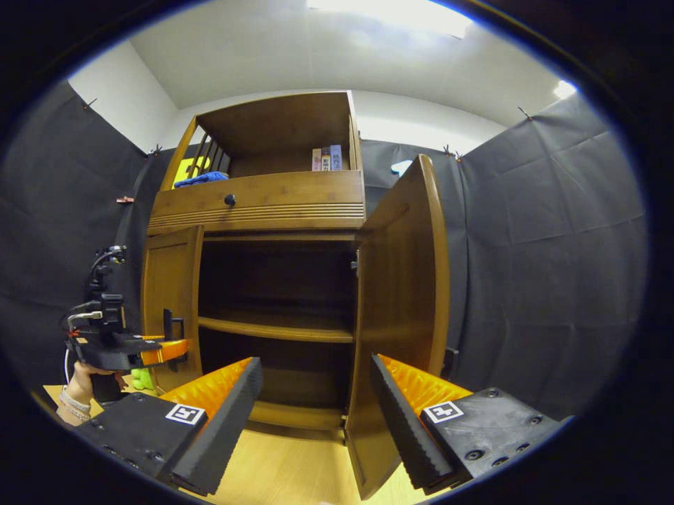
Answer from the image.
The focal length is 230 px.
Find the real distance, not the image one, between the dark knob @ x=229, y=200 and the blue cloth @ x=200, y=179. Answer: 199 millimeters
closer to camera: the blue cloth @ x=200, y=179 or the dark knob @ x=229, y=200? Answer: the dark knob
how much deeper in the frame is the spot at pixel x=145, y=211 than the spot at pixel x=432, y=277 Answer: 711 millimeters
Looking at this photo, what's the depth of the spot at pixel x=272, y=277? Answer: 761 millimeters
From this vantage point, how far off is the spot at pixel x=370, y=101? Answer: 1477 millimeters
